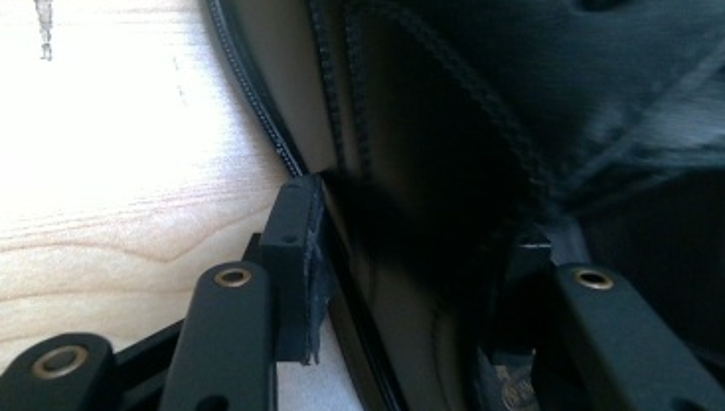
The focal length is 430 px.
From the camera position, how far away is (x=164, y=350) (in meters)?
0.07

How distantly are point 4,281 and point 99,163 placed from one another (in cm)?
4.2

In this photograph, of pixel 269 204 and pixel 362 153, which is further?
pixel 269 204

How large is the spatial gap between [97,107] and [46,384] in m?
0.10

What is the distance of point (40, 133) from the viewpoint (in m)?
0.12

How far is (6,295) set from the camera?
4.59 inches

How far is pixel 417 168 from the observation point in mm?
80

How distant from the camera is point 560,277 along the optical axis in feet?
0.24

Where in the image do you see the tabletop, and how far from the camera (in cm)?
[72,145], 12.3 cm

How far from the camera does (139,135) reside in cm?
12.9

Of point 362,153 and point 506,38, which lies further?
point 362,153

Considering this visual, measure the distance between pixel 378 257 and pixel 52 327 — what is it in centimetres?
9.9

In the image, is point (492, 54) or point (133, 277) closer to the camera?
point (492, 54)

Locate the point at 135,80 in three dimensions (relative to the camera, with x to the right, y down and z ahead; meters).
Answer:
(-0.070, -0.039, 0.128)

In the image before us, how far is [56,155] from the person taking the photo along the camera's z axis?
4.77 inches

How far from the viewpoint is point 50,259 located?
121 mm

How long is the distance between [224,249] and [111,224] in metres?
0.03

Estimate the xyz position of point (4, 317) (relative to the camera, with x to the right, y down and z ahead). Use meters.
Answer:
(-0.102, 0.032, 0.116)

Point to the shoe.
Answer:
(475,115)
